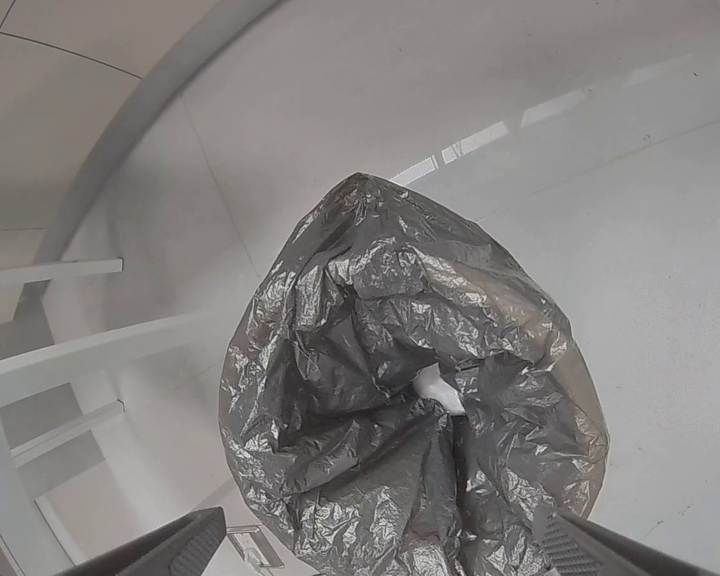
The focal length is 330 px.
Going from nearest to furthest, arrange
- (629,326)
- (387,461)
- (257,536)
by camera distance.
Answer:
(387,461) → (629,326) → (257,536)

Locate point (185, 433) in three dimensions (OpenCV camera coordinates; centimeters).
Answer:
(-35.2, 27.5, 55.7)

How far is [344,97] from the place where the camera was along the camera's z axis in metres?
0.413

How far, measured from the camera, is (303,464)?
18.6cm

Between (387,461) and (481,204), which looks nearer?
(387,461)

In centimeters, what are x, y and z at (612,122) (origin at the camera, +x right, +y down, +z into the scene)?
(28.7, -20.7, 30.6)

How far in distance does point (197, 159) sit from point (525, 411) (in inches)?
22.56

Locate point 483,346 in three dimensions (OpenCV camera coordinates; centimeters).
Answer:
(5.3, 2.4, 13.3)

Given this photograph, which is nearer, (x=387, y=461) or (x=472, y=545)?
(x=472, y=545)

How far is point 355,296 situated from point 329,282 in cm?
1.6

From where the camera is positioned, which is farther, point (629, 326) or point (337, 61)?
point (337, 61)

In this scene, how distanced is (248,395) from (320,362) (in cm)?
4.6

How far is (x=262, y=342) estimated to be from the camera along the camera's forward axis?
173mm

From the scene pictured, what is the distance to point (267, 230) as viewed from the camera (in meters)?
0.461

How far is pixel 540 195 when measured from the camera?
34.1 cm

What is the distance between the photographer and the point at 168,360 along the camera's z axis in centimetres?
55.8

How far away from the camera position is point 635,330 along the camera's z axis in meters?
0.306

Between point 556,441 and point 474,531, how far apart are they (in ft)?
0.295

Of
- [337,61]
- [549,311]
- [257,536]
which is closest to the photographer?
[549,311]

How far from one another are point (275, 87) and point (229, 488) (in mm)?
650

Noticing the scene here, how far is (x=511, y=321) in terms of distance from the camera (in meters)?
0.126

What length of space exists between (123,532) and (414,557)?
119.9 cm

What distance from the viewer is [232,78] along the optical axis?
1.550 feet
